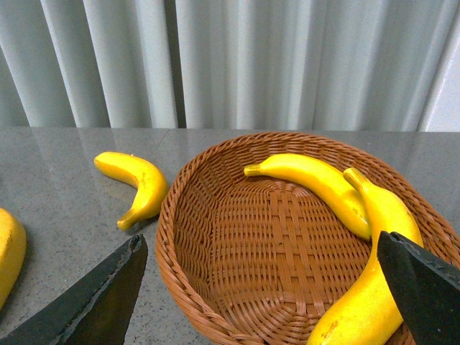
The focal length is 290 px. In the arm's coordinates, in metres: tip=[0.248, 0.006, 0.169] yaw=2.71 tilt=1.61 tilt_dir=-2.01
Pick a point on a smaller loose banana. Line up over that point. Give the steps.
Smaller loose banana: at (136, 183)
Spot straight below the gripper: below the image
Gap right in the image ≈ -0.140 m
Gap up in the image ≈ 0.260 m
Image right, in the arm's axes = (cos(yaw), sin(yaw)) = (cos(2.71), sin(2.71)) = (-0.908, 0.418)
Image up, in the arm's axes = (-sin(yaw), cos(yaw)) = (-0.418, -0.908)
Move = gap right × image right + gap up × image up = -0.140 × (-0.908, 0.418) + 0.260 × (-0.418, -0.908) = (0.018, -0.295) m
Target = tip + move = (0.248, 0.006) + (0.018, -0.295) = (0.266, -0.289) m
Length of the move = √(0.018² + (-0.295)²) = 0.296 m
Lined up to begin with (within 0.02 m)? 0.296 ≥ 0.02, so no
